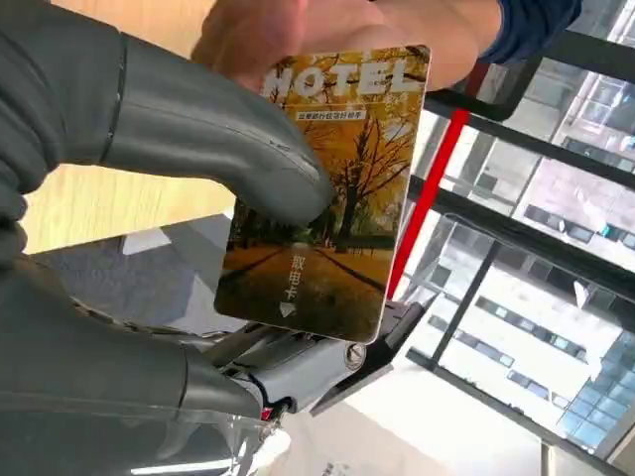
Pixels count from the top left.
camera depth of the spot at pixel (493,433):
10.7 ft
the spot at pixel (361,430) z distance from camera:
10.0 ft
estimated depth of the spot at pixel (368,432):
9.9 ft
